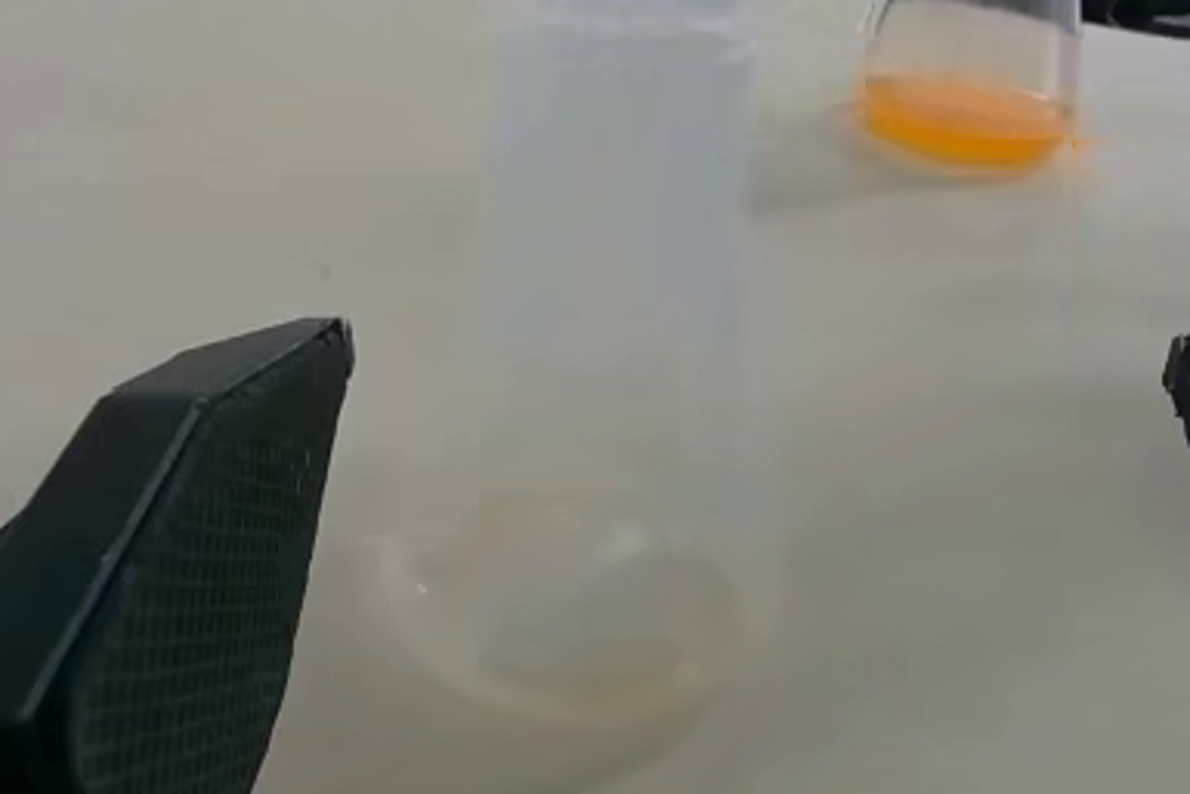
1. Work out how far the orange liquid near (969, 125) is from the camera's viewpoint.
48.4 centimeters
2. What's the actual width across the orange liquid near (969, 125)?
3.2 centimeters
